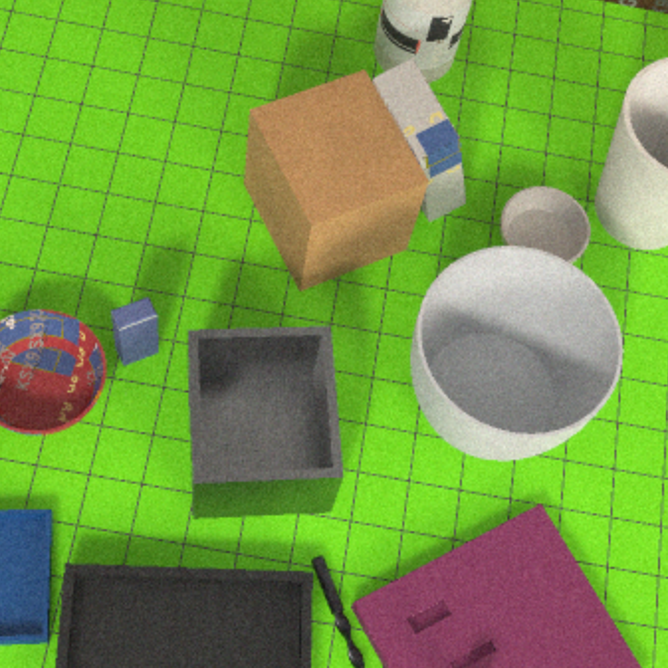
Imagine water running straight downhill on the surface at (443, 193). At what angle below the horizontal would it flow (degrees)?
90
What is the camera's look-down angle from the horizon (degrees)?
65
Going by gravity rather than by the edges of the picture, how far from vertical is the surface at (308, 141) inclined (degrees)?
90
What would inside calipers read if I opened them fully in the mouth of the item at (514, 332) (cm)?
10.3
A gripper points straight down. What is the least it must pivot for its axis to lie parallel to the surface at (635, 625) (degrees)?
90
